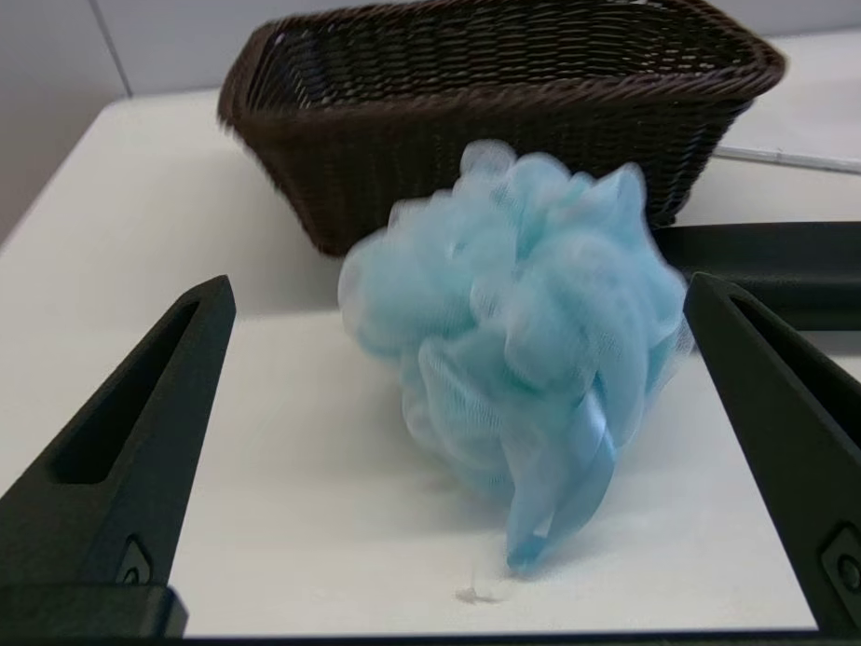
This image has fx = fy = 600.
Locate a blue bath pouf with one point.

(516,338)

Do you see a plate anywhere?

nope

